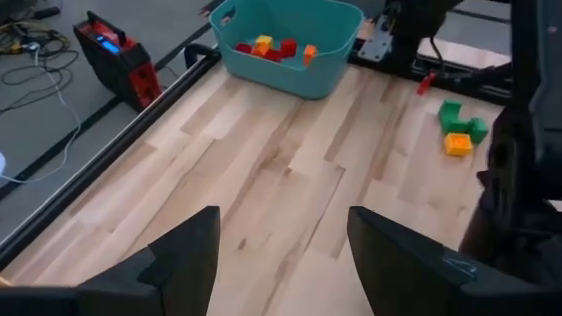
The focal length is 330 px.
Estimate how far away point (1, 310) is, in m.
0.04
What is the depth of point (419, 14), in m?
0.55
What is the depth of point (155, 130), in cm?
61.2
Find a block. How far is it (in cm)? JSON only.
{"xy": [458, 145], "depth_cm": 53.8}
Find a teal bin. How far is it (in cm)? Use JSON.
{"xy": [278, 13], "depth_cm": 72.2}
